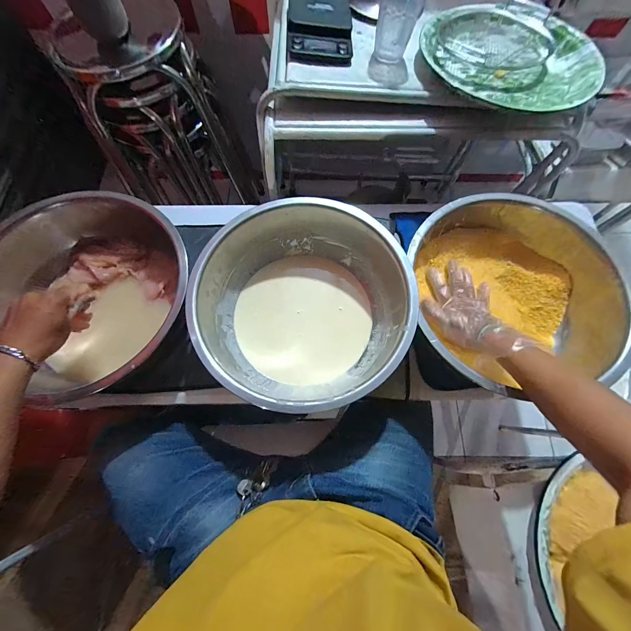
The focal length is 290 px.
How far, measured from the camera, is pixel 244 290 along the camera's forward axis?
0.58m

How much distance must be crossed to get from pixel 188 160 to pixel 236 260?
0.41 metres

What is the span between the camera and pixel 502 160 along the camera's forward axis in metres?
1.07

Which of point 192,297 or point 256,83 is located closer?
point 192,297

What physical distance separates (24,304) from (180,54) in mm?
611

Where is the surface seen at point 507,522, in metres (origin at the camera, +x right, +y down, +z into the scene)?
(0.343, 0.370, 0.521)

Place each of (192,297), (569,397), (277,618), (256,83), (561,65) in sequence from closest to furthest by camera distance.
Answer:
(277,618)
(569,397)
(192,297)
(561,65)
(256,83)

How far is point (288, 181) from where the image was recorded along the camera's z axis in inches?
46.74

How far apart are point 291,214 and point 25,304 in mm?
411

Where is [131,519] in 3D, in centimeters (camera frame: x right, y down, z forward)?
(-28.1, 31.0, 43.6)

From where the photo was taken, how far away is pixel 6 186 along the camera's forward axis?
1.02 m

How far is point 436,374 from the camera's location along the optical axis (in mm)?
538

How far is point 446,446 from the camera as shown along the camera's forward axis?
1.00m

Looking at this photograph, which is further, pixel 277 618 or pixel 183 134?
pixel 183 134

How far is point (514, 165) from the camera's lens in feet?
3.51

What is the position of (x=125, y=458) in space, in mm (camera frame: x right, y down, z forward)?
(-317, 239, 478)

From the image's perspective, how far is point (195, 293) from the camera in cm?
46.2

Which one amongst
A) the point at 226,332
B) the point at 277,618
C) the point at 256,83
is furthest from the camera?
the point at 256,83

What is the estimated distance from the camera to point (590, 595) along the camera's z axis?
0.20m

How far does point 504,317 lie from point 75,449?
0.79 m

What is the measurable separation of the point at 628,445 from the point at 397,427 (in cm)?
30.9

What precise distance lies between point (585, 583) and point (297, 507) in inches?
11.08

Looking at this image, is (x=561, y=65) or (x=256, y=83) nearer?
(x=561, y=65)
